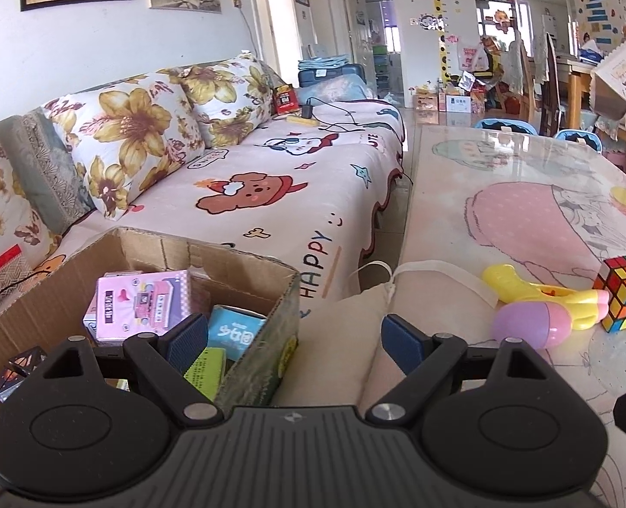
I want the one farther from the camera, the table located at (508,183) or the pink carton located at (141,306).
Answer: the table
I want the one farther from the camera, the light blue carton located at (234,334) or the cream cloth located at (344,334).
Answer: the cream cloth
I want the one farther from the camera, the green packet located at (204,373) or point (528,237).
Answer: point (528,237)
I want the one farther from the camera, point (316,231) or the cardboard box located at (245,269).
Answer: point (316,231)
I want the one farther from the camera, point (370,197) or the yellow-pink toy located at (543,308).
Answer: point (370,197)
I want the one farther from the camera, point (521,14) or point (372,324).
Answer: point (521,14)
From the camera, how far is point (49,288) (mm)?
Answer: 202mm
